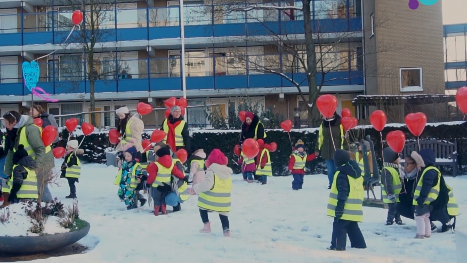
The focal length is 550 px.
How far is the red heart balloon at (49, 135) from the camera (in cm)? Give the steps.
Edge pixels: (49, 125), (48, 145)
Physical size ≈ 34.5 cm
Apparent size = √((49 − 48)² + (145 − 125)²) = 20 px
Distance = focal length × physical size / apparent size = 550 × 34.5 / 20 = 948.8 cm
